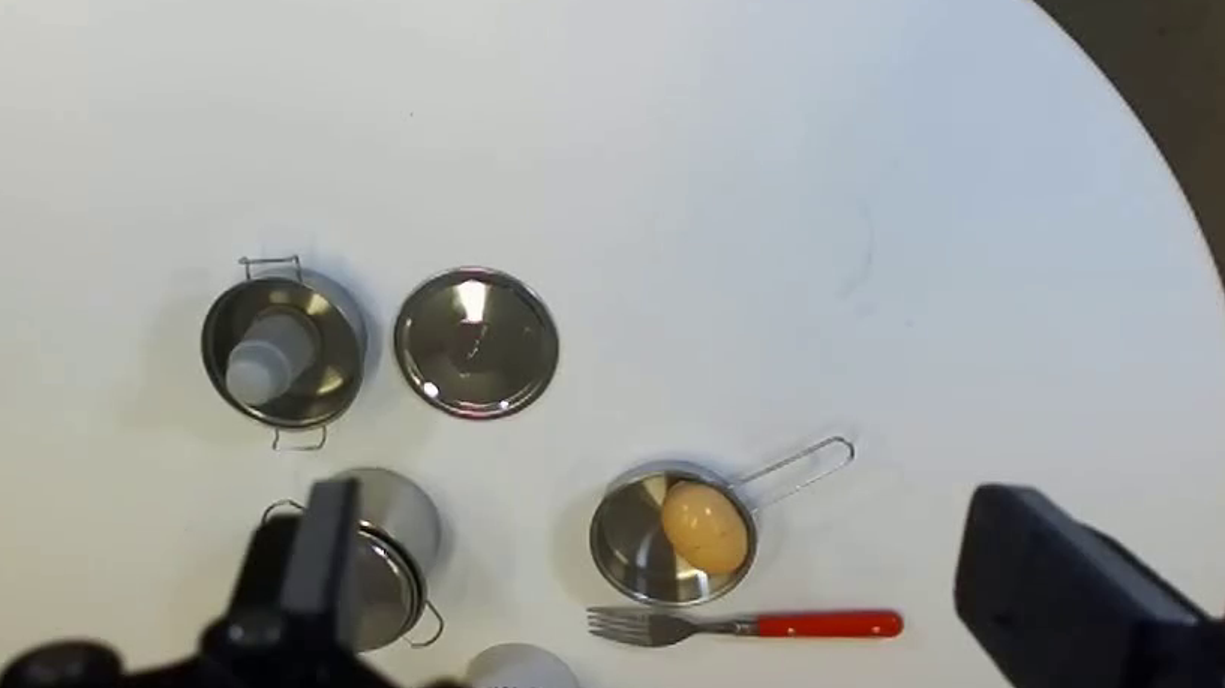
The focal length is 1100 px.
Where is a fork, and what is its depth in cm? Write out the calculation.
Pixel: (624, 625)
Opposite edges: (589, 626), (901, 630)
Size in pixels = sqrt((901 - 589)**2 + (630 - 626)**2) = 312 px
Real size ~ 19.8 cm
Depth = focal length * real size / size in pixels = 1100 * 19.8 / 312 = 69.8 cm
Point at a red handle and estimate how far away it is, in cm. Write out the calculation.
Pixel: (871, 621)
Opposite edges: (754, 624), (903, 624)
Size in pixels = 903 - 754 = 149 px
Real size ~ 9.0 cm
Depth = focal length * real size / size in pixels = 1100 * 9.0 / 149 = 66.4 cm
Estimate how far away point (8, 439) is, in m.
0.796
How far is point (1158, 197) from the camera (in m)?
0.559
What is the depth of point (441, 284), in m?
0.665
